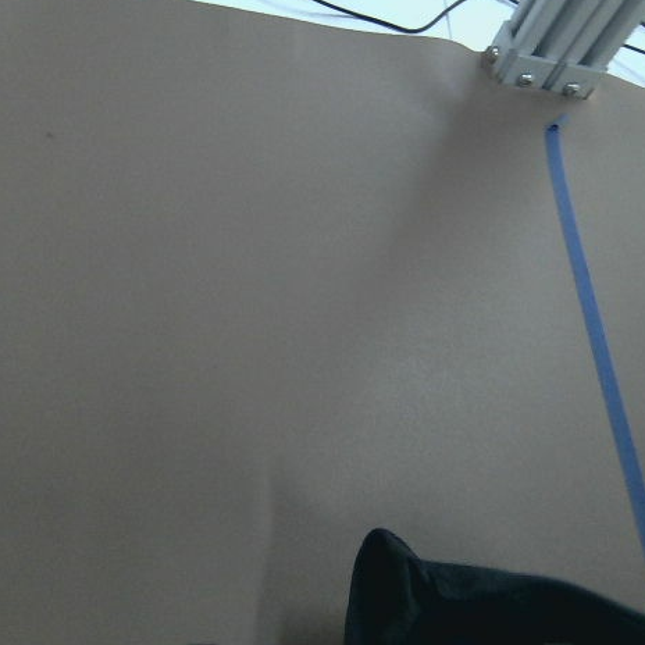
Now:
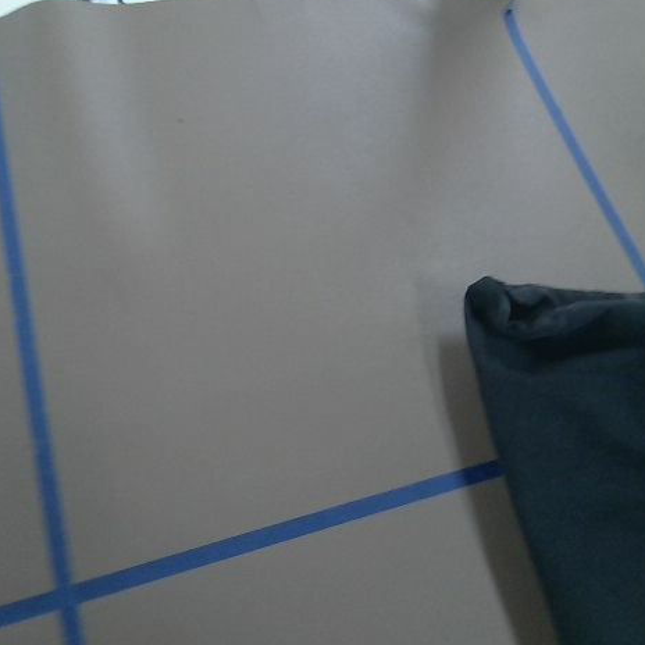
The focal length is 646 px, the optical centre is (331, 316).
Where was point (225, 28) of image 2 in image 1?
[169, 36]
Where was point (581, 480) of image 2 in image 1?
out of view
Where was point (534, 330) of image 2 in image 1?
out of view
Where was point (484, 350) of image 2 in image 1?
out of view
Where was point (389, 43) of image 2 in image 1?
[383, 121]
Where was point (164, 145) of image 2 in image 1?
[1, 151]
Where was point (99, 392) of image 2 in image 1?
out of view
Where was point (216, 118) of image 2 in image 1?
[95, 139]
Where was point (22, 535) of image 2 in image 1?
out of view
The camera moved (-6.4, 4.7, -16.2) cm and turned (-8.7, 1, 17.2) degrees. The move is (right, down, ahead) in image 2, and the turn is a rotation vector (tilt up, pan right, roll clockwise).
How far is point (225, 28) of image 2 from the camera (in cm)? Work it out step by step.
Match in image 1: (169, 36)
Lens distortion: small
Without the rotation = (169, 36) rotated by (8.7, -1, -17.2) degrees = (47, -20)
Shift in x = 47 - 225 = -178 px
Pixels from centre = 47 - 331 = -284 px
Depth = (focal length · move right - pixels from centre · move ahead) / shift = (646 · (-6.4) - (-284) · (-16.2)) / (-178) = (-4134.4 - 4600.8) / (-178) = -8735.2 / (-178) = 49.1 cm
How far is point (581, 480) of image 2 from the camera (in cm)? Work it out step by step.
Match in image 1: out of view, so can't triangulate
Depth ≈ 37.2 cm
